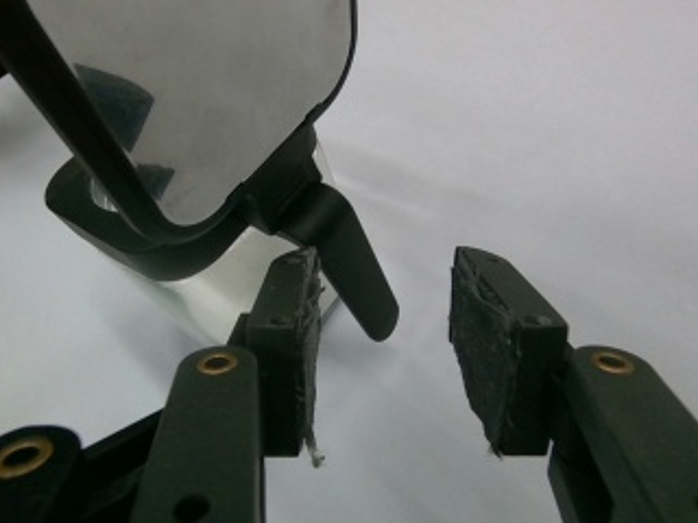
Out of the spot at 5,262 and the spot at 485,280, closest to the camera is the spot at 485,280.
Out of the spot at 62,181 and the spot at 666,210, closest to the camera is the spot at 62,181.
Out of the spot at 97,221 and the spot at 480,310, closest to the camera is the spot at 480,310.
